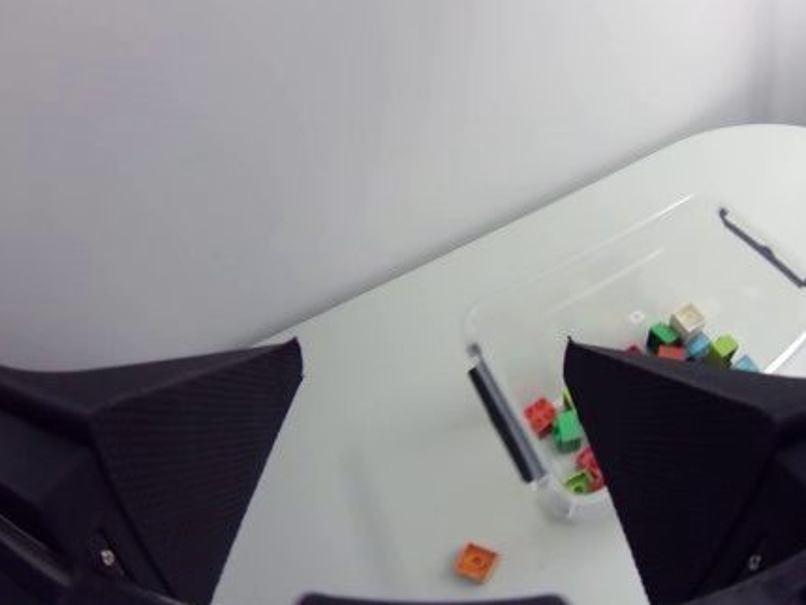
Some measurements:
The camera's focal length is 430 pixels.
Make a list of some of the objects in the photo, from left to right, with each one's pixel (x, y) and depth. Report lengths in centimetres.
1. orange cube: [474, 562]; 30.3 cm
2. red cube: [540, 416]; 39.7 cm
3. green cube: [566, 427]; 36.9 cm
4. green cube: [660, 333]; 41.2 cm
5. beige cube: [688, 322]; 39.6 cm
6. green cube: [724, 348]; 34.7 cm

